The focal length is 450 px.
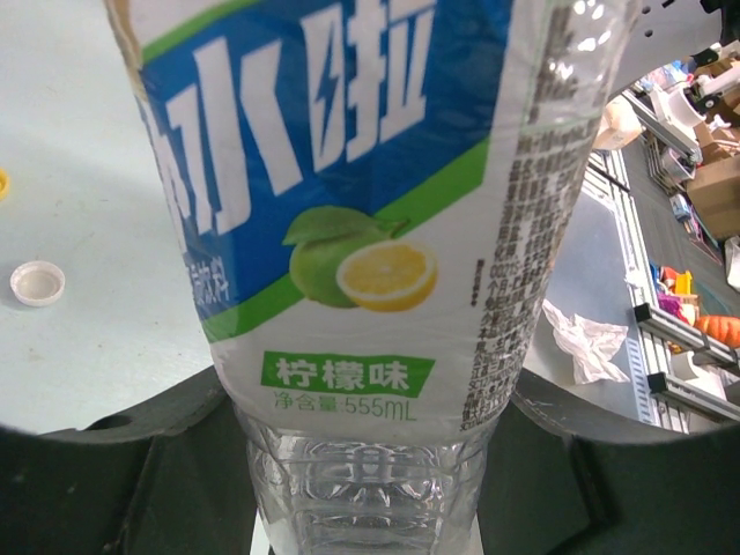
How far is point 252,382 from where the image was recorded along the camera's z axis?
0.264 feet

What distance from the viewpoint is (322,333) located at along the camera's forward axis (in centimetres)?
7.1

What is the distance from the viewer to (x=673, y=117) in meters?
1.192

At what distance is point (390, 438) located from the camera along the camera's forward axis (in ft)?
0.283

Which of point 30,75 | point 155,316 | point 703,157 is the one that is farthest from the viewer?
point 703,157

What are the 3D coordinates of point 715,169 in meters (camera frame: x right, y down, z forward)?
(2.573, -0.842, 3.372)

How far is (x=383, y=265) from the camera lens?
64 millimetres

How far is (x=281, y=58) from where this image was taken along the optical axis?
0.165ft

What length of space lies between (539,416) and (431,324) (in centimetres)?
3.0

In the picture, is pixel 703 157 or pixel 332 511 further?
pixel 703 157

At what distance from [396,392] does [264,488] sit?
4.6 cm

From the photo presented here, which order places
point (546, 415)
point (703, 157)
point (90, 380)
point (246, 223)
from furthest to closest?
point (703, 157)
point (90, 380)
point (546, 415)
point (246, 223)

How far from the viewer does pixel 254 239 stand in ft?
0.207

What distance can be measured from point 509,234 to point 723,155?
14.268 feet

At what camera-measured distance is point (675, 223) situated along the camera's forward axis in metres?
3.318

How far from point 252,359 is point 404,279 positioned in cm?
3.0

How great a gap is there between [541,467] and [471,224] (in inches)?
1.68

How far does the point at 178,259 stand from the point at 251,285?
1.174 ft

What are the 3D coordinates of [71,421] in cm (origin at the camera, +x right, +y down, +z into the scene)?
(-20.7, 9.6, 30.5)

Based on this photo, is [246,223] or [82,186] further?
[82,186]

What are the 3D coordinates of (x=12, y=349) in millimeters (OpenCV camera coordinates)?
(-246, 47, 305)

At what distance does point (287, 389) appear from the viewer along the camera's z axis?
0.263 ft
